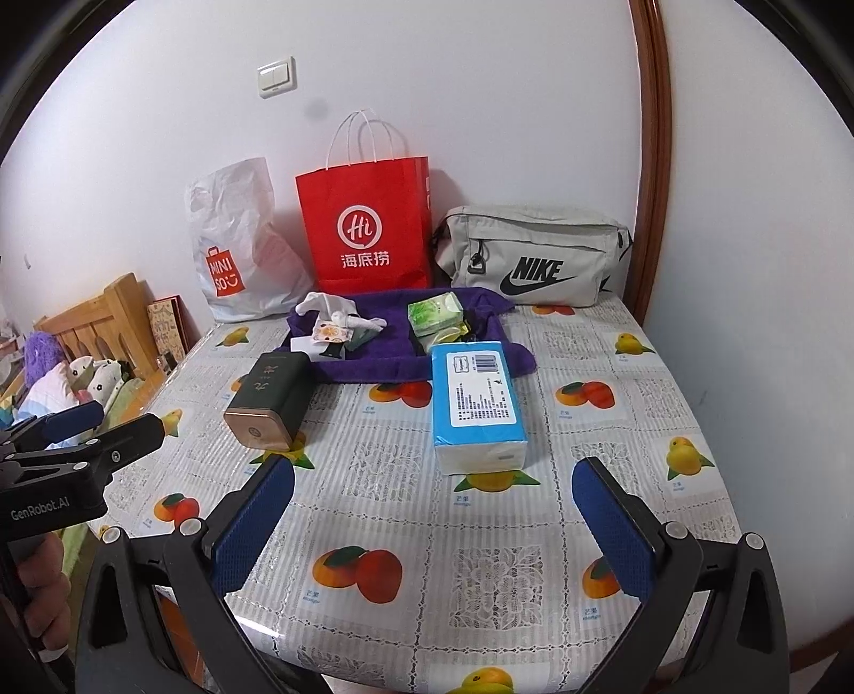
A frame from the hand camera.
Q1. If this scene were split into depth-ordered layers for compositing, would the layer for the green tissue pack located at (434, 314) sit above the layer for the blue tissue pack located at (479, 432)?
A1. No.

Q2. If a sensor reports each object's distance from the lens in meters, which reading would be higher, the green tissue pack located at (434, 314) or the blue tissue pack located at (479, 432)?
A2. The green tissue pack.

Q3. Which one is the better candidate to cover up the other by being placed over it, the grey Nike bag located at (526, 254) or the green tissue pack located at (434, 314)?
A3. The grey Nike bag.

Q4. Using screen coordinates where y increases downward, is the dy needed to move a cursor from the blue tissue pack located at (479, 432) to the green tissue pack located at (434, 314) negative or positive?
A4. Negative.

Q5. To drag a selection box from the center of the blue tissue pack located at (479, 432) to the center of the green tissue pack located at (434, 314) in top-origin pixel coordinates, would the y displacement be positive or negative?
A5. Negative.

